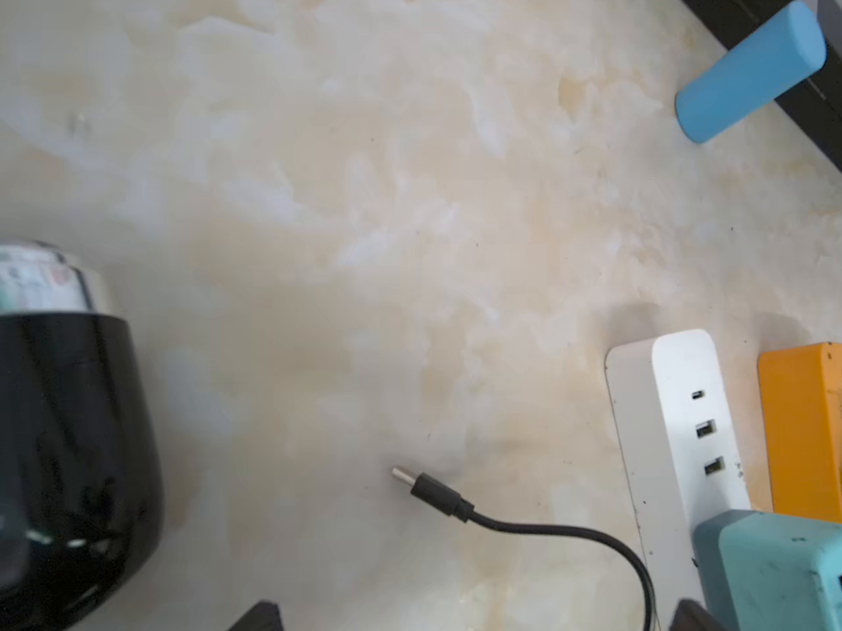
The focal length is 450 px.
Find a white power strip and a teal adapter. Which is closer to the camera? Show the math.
White power strip: at (676, 434), depth ≈ 16.4 cm
Teal adapter: at (790, 579), depth ≈ 13.0 cm
Depths: 13.0 < 16.4
Closer: teal adapter
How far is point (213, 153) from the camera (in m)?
0.126
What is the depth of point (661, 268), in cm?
21.4
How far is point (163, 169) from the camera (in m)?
0.120
